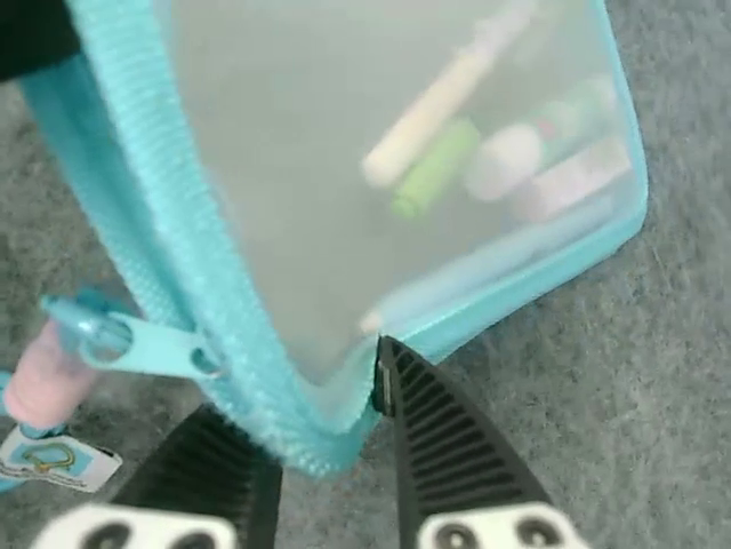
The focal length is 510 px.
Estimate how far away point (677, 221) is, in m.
0.241
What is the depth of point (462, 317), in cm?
17.3
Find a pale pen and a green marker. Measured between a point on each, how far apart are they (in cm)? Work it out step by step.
Pale pen: at (440, 103), depth ≈ 18.5 cm
Green marker: at (440, 166), depth ≈ 18.5 cm
Difference across the image ≈ 2.3 cm
Depth difference = 18.5 - 18.5 = 0.0 cm
Distance = √(difference across the image² + depth difference²) = √(2.3² + 0.0²) = 2.3 cm
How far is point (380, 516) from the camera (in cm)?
18.7
